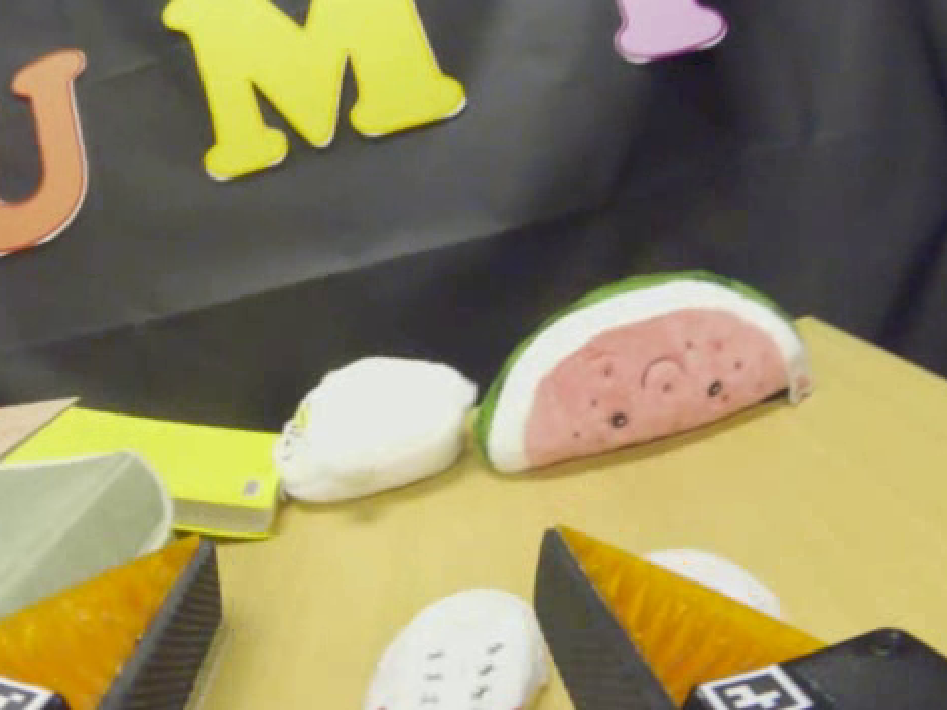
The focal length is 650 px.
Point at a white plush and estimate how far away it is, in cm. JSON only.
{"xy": [375, 424], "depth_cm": 51.8}
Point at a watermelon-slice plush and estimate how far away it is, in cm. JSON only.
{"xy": [645, 368], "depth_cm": 47.5}
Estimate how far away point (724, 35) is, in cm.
71.8
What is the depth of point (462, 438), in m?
0.550
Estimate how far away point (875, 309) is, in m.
0.738
